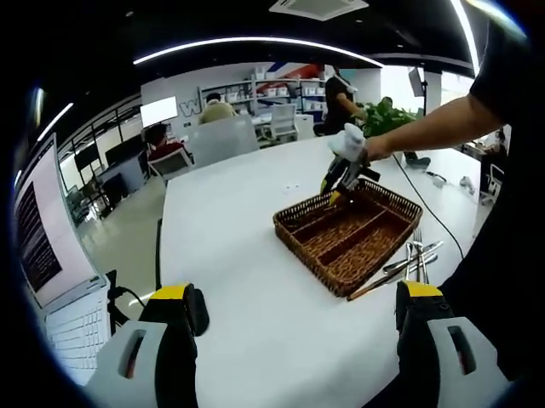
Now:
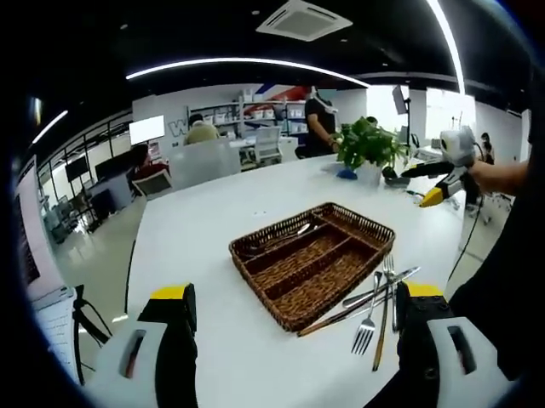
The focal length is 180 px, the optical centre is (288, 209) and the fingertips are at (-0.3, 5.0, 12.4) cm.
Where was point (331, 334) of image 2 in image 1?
[374, 299]
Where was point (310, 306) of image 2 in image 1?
[355, 273]
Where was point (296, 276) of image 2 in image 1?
[341, 245]
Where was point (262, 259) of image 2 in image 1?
[307, 229]
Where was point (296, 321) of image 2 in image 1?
[351, 285]
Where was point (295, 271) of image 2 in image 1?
[340, 240]
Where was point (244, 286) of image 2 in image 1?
[290, 255]
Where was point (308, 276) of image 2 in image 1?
[351, 245]
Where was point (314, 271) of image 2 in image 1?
[355, 241]
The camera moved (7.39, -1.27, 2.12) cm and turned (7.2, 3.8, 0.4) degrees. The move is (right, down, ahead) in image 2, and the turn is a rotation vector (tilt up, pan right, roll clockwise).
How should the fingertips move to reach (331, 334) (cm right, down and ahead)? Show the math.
In image 1: (374, 299)
Lens distortion: too large to triangulate
Depth ~ 24.2 cm
Right of the camera ~ 7.2 cm
Down from the camera ~ 21.0 cm
Offset = (right, down, depth) - fingertips = (7.2, 21.0, 24.2) - (-0.3, 5.0, 12.4) = (7.5, 16.0, 11.8) cm
If I closed now, would that point be between the fingertips? no
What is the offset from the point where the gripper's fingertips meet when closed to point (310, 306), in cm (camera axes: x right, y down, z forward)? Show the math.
In image 1: (355, 273)
Lens distortion: too large to triangulate
Depth ~ 29.7 cm
Right of the camera ~ 4.1 cm
Down from the camera ~ 17.9 cm
Offset = (right, down, depth) - fingertips = (4.1, 17.9, 29.7) - (-0.3, 5.0, 12.4) = (4.4, 12.9, 17.3) cm
If I closed now, would that point be between the fingertips? no
